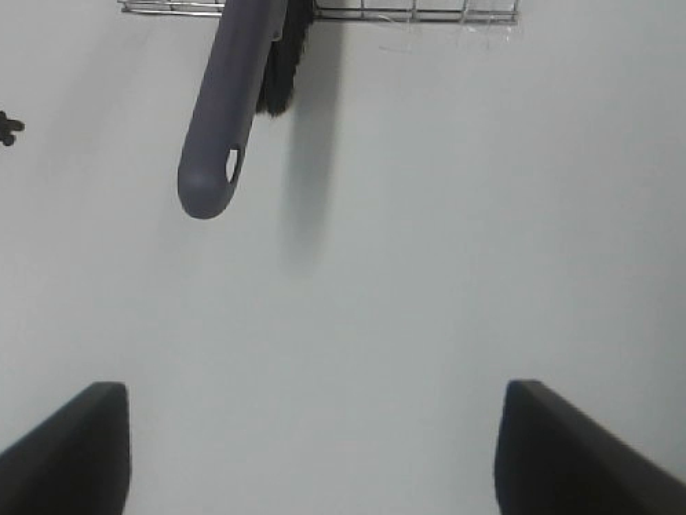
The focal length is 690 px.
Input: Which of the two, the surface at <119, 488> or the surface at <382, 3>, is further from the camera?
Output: surface at <382, 3>
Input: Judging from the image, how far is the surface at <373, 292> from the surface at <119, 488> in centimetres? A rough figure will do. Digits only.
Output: 35
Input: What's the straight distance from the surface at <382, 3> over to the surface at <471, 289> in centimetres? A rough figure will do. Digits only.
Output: 23
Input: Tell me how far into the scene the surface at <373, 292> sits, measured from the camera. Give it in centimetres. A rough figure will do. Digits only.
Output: 46
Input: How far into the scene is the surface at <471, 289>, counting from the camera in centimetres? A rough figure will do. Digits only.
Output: 45
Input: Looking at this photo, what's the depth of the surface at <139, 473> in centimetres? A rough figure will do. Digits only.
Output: 43
